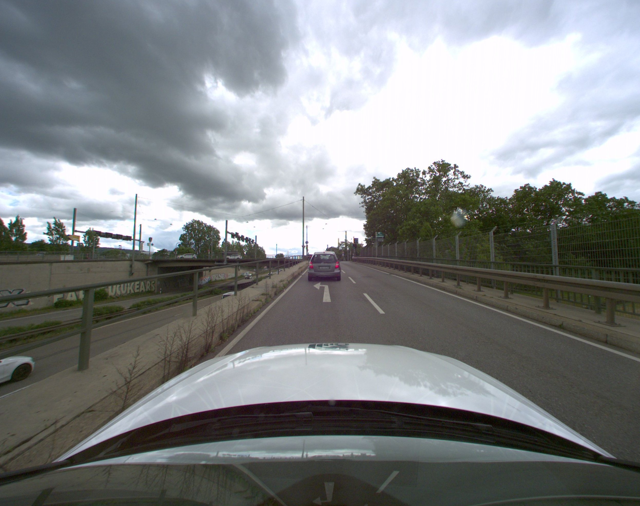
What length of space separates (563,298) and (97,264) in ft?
169

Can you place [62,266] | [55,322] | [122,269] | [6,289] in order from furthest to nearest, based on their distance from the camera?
[122,269] → [62,266] → [6,289] → [55,322]

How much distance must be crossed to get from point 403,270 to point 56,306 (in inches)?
1674

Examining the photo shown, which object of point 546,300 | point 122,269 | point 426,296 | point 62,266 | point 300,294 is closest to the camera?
point 546,300

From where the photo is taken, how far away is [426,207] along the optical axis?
2645 centimetres

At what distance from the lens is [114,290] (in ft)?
137

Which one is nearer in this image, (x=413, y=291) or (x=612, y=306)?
(x=612, y=306)

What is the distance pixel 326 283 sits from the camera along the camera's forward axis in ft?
39.6

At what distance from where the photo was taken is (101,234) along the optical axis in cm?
6014

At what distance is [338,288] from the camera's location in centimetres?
1035

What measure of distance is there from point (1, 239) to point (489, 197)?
285 ft

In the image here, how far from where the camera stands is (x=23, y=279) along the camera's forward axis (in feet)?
95.9

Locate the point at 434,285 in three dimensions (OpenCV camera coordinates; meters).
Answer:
(4.98, 1.39, 10.75)

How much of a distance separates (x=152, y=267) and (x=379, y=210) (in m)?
46.5

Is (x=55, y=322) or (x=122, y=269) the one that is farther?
(x=122, y=269)

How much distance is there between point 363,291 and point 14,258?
4835 centimetres

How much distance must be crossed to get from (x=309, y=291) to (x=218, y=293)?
3945 centimetres

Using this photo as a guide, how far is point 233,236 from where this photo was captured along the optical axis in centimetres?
5586

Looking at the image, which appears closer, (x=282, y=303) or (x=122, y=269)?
(x=282, y=303)

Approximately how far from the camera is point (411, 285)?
35.6 ft

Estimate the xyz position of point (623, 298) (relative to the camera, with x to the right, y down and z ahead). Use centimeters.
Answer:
(531, 79, 425)

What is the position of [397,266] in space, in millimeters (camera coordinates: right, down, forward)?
(6331, 1065, 20200)

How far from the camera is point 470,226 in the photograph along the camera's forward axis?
103 feet
